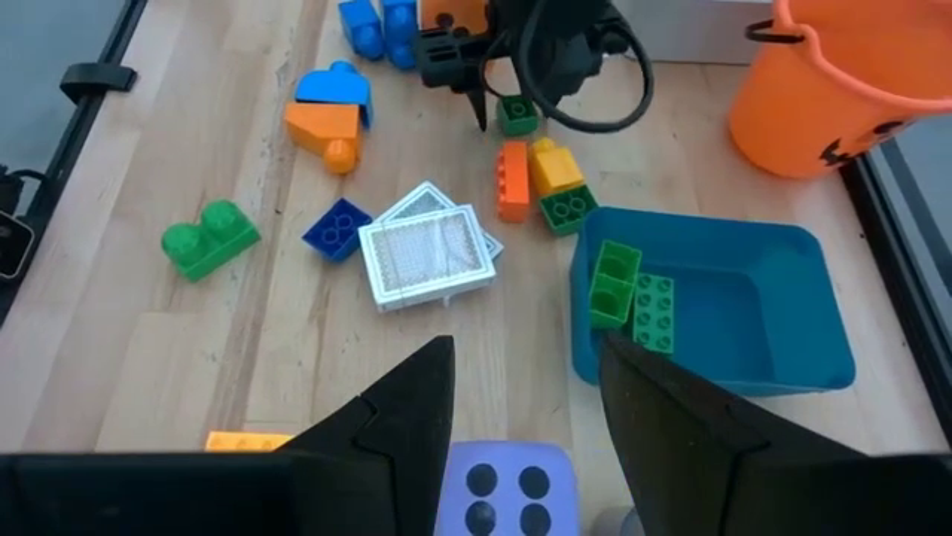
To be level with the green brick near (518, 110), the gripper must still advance 15.2 inches.
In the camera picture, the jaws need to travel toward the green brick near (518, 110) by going up.
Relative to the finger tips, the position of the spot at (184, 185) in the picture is higher.
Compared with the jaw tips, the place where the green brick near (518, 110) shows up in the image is higher.
